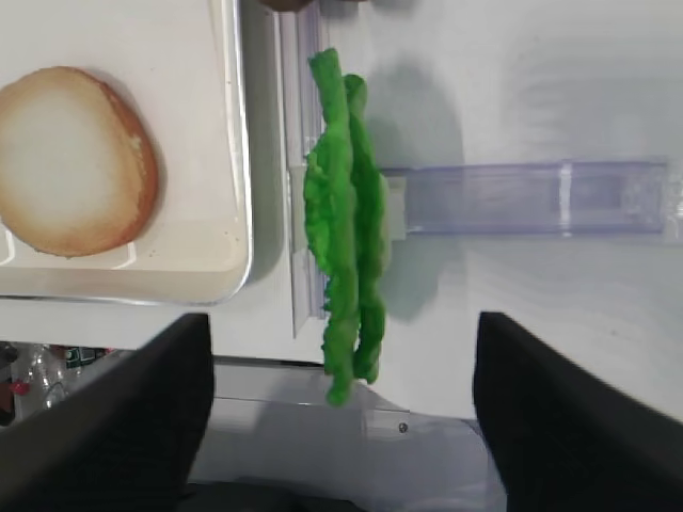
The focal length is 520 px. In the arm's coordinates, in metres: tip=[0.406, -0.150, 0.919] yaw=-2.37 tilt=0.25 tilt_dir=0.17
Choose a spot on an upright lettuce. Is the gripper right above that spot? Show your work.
Upright lettuce: at (348, 219)
Spot straight below the gripper: (359, 311)
Error right in the image ≈ -0.003 m
Error up in the image ≈ 0.027 m
Image right, in the arm's axes = (cos(yaw), sin(yaw)) = (cos(-2.37), sin(-2.37)) = (-0.717, -0.697)
Image up, in the arm's axes = (-sin(yaw), cos(yaw)) = (0.697, -0.717)
Move = error right · image right + error up · image up = -0.003 · (-0.717, -0.697) + 0.027 · (0.697, -0.717) = (0.021, -0.017) m
New position = tip + move = (0.406, -0.150) + (0.021, -0.017) = (0.427, -0.167) m
Length of the move = √(0.021² + (-0.017)²) = 0.027 m
Lined up (within 0.02 m)? 0.027 ≥ 0.02, so no
